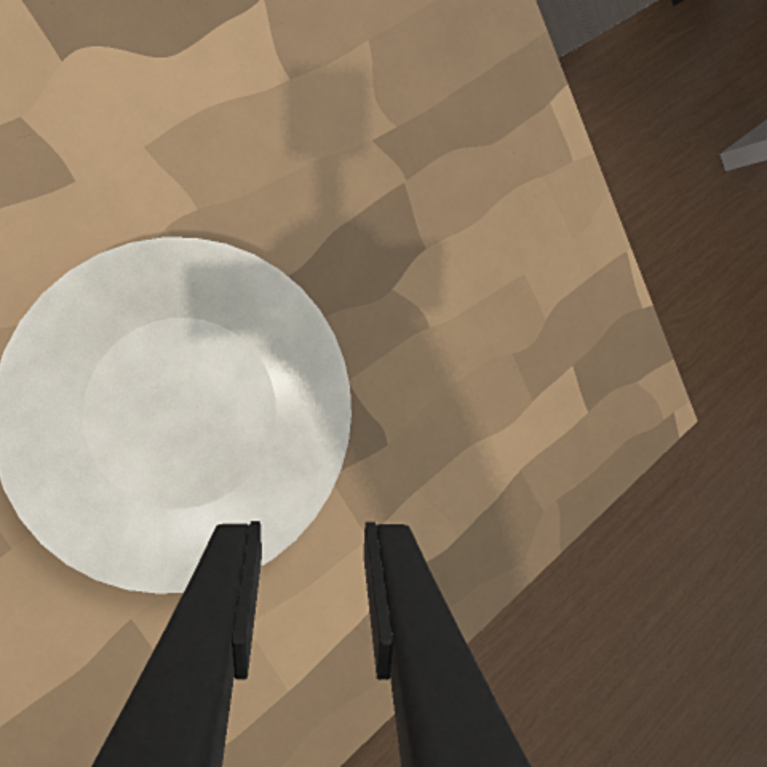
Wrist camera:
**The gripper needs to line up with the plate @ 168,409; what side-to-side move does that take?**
8 centimeters to the left

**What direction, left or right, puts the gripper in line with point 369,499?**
right

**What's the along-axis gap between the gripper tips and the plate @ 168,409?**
20 centimeters

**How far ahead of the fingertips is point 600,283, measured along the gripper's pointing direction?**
36 centimeters

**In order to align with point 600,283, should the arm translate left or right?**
right

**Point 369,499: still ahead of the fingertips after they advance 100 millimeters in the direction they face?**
yes

